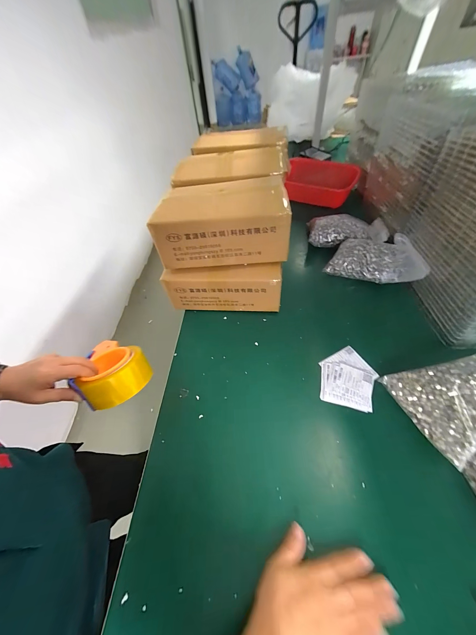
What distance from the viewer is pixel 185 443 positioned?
40.1 cm

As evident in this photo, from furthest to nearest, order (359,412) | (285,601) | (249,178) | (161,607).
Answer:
(249,178)
(359,412)
(161,607)
(285,601)

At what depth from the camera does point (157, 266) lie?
6.083ft

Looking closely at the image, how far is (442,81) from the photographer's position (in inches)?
24.78

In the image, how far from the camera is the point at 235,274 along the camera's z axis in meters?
0.49

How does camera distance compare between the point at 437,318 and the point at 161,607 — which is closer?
the point at 161,607

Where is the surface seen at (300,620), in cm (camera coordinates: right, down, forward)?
(6.8, 32.9, 24.9)

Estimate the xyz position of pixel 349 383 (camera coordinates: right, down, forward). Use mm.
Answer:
(210, 125, 431)

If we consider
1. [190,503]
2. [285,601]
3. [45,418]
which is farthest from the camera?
[45,418]

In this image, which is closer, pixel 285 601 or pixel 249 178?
pixel 285 601

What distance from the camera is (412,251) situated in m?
0.56

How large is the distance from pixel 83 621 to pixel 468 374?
662mm

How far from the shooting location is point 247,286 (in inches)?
19.37

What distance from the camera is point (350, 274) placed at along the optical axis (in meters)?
0.59

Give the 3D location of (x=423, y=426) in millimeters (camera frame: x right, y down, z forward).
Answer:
(291, 171, 360)

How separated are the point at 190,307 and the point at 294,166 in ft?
2.62

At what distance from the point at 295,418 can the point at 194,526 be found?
0.22m

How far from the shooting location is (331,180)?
97.8 centimetres

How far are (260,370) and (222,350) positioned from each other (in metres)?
0.10

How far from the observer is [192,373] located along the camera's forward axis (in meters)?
0.48

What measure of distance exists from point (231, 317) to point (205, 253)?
0.551 feet

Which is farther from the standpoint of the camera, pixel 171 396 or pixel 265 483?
pixel 171 396

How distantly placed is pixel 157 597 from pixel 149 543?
0.180 ft
